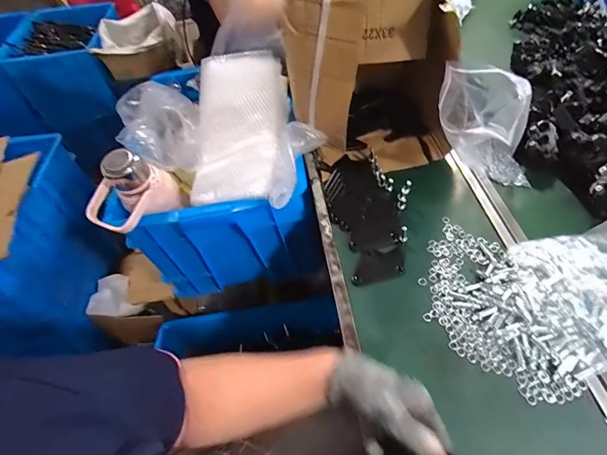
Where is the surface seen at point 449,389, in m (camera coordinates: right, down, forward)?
(0.188, 0.209, 0.445)

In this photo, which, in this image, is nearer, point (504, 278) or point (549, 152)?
point (504, 278)

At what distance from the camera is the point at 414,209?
61.7 cm

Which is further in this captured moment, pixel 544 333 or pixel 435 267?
pixel 435 267

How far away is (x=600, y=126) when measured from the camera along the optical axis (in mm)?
647

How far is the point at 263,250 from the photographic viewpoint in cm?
76.6

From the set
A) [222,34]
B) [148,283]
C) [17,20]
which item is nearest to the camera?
[222,34]

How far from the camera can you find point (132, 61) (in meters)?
1.586

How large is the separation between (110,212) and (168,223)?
0.378ft

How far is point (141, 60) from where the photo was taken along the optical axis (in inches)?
62.32

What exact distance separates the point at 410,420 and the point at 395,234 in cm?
32.1

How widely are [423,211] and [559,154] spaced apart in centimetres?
28.6

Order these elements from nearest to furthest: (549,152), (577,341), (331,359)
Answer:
1. (331,359)
2. (577,341)
3. (549,152)

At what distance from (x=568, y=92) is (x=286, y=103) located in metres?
0.588

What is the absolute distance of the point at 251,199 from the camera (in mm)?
652

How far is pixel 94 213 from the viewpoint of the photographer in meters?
0.704

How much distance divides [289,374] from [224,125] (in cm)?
48.2

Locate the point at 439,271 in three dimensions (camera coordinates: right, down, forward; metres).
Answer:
(0.214, 0.069, 0.543)

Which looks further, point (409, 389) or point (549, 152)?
point (549, 152)

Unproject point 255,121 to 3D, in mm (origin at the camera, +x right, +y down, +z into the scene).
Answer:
(-86, -199, 690)

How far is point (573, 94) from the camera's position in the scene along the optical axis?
2.213ft

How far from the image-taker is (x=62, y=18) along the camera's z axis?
1974mm

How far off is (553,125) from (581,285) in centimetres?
33.8
